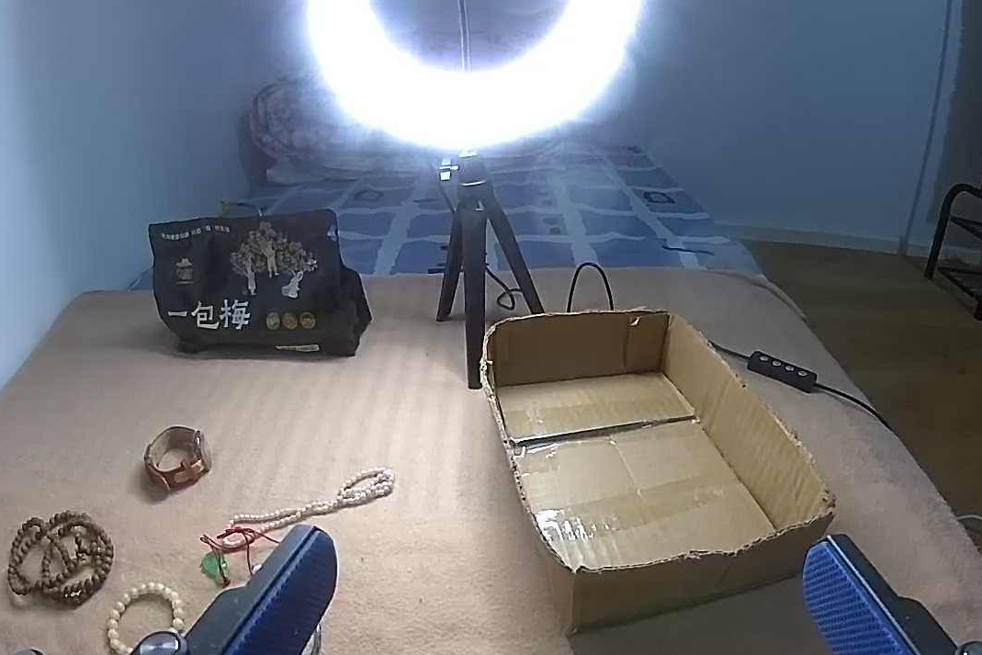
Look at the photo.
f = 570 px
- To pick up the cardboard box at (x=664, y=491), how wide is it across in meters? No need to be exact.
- 0.18 metres
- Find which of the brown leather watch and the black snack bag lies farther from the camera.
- the black snack bag
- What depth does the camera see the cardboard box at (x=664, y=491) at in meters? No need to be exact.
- 0.38 metres
